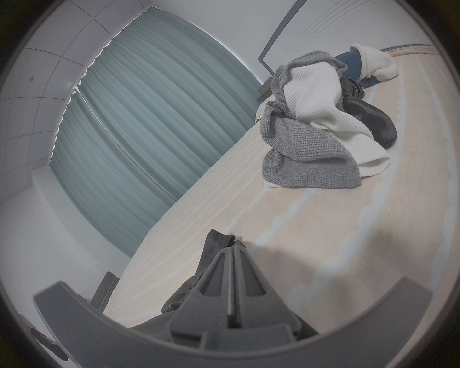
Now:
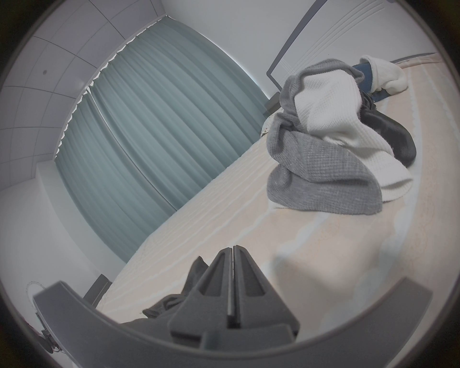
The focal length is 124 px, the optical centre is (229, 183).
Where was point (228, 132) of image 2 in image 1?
[222, 119]
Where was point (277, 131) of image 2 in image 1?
[269, 118]
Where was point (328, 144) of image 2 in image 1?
[312, 128]
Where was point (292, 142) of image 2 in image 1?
[282, 128]
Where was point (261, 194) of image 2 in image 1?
[257, 177]
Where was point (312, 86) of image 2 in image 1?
[299, 77]
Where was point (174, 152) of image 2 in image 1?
[169, 144]
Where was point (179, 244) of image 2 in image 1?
[184, 230]
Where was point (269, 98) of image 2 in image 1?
[262, 83]
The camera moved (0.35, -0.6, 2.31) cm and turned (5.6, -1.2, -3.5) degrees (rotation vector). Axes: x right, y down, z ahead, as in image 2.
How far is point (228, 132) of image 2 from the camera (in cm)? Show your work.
Same point in image 1: (222, 119)
Lens distortion: small
With the camera's turn undone = (222, 119) rotated by (-5.6, 1.2, 3.5) degrees = (228, 133)
Parallax in y = 133 - 132 = 1 px, too small to triangulate
Estimated depth ≈ 131.4 cm
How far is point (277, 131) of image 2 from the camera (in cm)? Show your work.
Same point in image 1: (269, 118)
Lens distortion: too large to triangulate
Estimated depth ≈ 17.8 cm
